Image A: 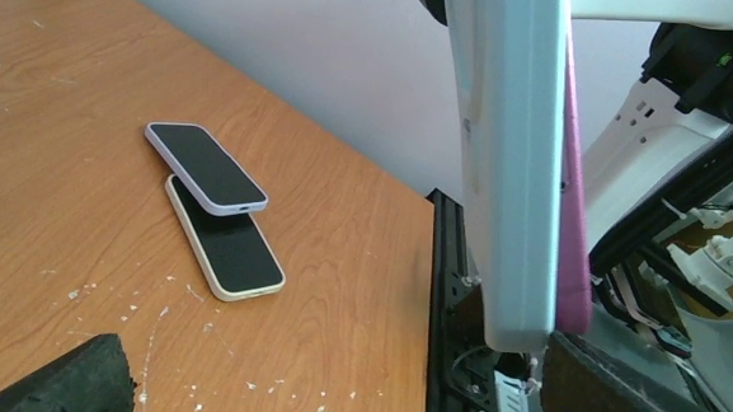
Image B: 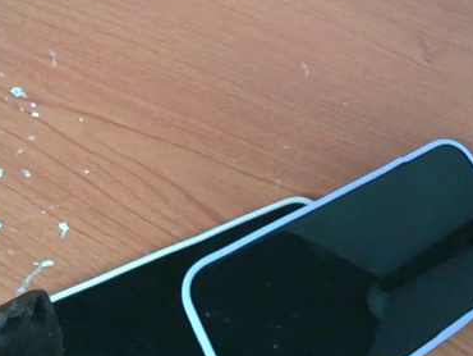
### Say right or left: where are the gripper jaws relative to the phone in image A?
right

